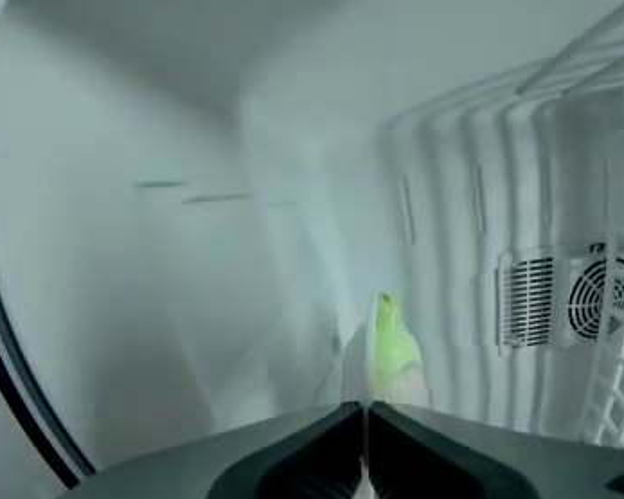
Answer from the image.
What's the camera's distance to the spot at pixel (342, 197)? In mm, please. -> About 220 mm.
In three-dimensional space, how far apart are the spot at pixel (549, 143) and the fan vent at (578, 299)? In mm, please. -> They're about 138 mm apart.
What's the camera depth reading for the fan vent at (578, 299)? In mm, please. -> About 166 mm.
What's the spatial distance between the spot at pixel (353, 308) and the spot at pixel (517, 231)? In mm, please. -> Estimated: 158 mm.
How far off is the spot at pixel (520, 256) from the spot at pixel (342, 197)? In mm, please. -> It comes to 160 mm.
